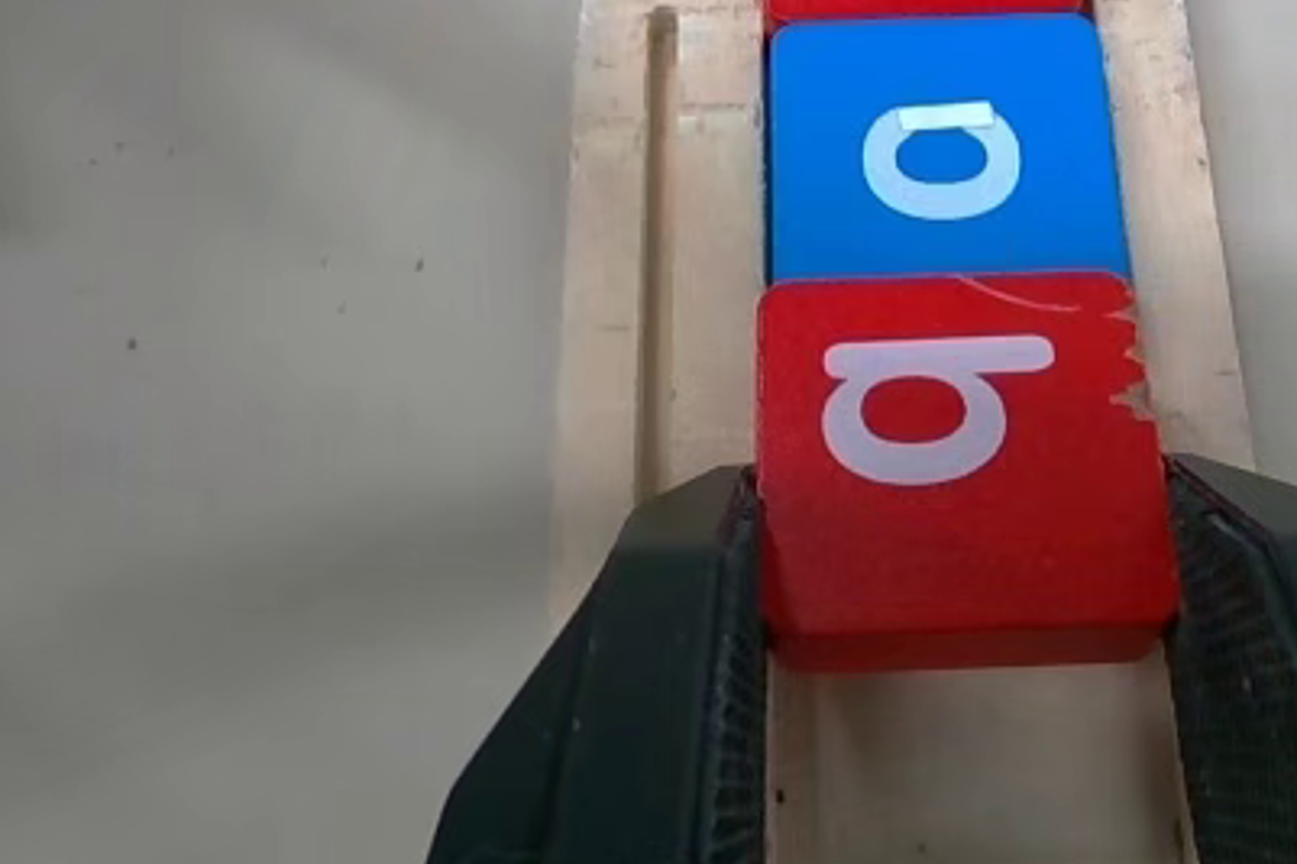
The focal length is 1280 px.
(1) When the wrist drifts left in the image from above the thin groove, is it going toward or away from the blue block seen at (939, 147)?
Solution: away from
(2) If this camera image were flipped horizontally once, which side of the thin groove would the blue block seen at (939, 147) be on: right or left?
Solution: left
